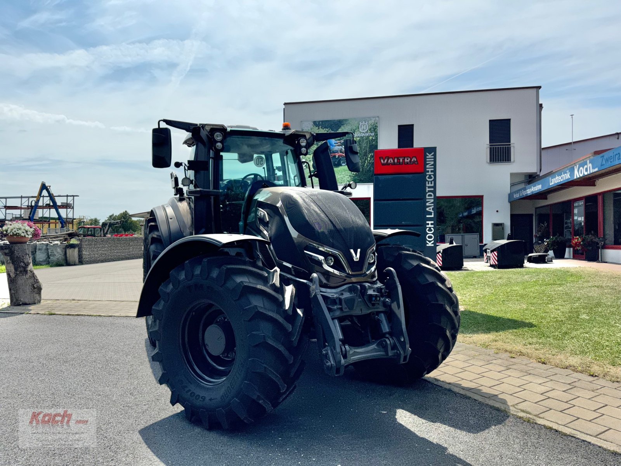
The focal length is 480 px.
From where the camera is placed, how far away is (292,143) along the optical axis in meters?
5.39

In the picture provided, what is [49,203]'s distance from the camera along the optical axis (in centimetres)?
4884

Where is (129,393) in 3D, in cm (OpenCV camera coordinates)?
(-166, 148, 445)

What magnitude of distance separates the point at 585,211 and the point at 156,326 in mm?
21902

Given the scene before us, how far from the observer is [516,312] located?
27.2 feet

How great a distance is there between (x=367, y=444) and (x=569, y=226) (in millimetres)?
23342

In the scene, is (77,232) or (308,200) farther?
(77,232)

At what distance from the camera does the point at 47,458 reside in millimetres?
3170

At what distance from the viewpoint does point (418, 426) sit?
11.9ft

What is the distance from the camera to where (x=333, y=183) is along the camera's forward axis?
18.5 ft

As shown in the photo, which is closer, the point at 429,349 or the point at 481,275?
the point at 429,349

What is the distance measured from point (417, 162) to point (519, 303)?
3.32 metres

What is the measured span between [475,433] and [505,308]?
5705mm

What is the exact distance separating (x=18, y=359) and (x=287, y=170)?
386 cm

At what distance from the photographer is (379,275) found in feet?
14.3

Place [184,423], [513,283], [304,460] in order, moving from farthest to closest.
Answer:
[513,283] → [184,423] → [304,460]

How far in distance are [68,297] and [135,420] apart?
8672 mm

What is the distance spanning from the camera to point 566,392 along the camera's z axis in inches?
171

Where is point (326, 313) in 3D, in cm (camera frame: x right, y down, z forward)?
(11, 56, 336)

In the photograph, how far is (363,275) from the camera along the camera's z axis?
3.79 metres

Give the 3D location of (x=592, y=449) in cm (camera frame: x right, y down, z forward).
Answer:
(188, 144, 322)

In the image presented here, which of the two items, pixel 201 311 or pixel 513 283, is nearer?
pixel 201 311

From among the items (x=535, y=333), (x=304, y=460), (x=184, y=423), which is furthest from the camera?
(x=535, y=333)
